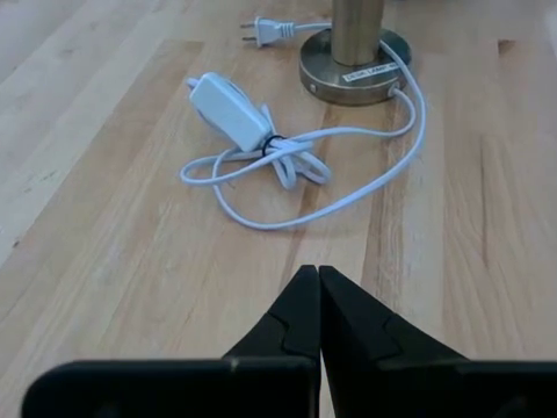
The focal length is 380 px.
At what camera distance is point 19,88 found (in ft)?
1.214

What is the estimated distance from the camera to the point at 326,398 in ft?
0.619

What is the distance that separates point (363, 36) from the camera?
0.977ft

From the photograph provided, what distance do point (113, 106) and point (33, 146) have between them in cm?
7.5

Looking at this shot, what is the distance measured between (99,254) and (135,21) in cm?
30.7

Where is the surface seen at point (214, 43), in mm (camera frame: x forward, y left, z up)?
(389, 66, 171)

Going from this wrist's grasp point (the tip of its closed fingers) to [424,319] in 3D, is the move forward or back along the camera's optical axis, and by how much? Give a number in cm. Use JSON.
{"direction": "forward", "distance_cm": 9.9}

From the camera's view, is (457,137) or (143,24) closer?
(457,137)

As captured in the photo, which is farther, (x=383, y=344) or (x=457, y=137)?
(x=457, y=137)

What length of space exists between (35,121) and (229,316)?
10.46 inches

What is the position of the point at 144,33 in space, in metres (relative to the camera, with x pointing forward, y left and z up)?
(0.412, 0.147, 0.193)

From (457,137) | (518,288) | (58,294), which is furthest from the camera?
(457,137)

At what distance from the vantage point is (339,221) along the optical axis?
0.250 meters

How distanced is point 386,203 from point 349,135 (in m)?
0.070

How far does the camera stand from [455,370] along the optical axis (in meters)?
0.036

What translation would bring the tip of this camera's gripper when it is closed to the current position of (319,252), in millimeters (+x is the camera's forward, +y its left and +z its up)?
(128, -15, -7)

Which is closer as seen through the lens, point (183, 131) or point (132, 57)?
point (183, 131)

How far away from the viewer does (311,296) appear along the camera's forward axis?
8.4 cm

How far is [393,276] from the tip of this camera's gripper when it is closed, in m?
0.131

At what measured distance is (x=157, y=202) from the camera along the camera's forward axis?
27.2cm

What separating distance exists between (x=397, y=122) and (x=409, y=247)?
4.53 inches

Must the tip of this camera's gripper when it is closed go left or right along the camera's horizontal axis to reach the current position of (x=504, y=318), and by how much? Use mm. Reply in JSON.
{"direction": "right", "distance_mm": 114}

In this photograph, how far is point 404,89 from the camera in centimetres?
32.2

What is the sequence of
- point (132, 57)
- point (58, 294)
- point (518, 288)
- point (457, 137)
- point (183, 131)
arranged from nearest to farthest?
point (518, 288), point (58, 294), point (457, 137), point (183, 131), point (132, 57)

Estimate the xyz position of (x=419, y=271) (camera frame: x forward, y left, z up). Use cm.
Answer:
(22.5, -8.5, -3.7)

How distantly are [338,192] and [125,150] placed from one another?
0.175m

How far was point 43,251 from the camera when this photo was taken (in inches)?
10.04
